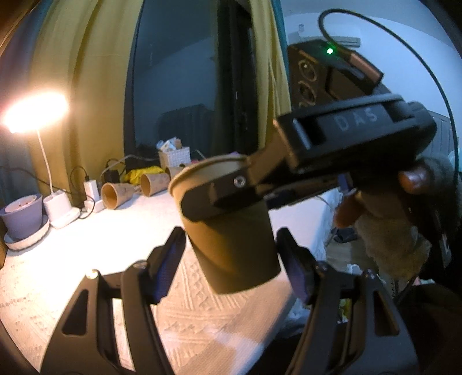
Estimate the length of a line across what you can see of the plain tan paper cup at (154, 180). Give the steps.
Real size ≈ 5.9 cm
Edge pixels: (154, 173), (155, 193)
Size in pixels = √((155 - 154)² + (193 - 173)²) = 20 px
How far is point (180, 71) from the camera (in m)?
0.78
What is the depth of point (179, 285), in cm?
19.2
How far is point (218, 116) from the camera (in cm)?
122.2
